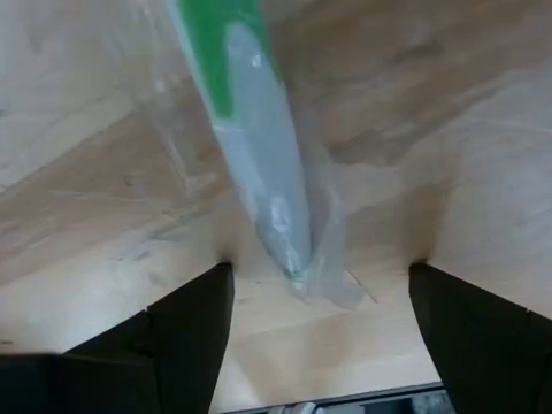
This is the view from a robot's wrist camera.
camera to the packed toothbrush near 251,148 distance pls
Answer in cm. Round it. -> 8
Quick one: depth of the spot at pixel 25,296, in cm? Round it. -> 13
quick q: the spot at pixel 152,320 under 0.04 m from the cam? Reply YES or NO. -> NO
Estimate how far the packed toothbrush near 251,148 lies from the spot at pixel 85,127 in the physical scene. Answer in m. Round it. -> 0.03
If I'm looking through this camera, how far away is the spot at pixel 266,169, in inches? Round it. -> 3
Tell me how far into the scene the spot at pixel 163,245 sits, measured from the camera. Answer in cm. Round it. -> 10
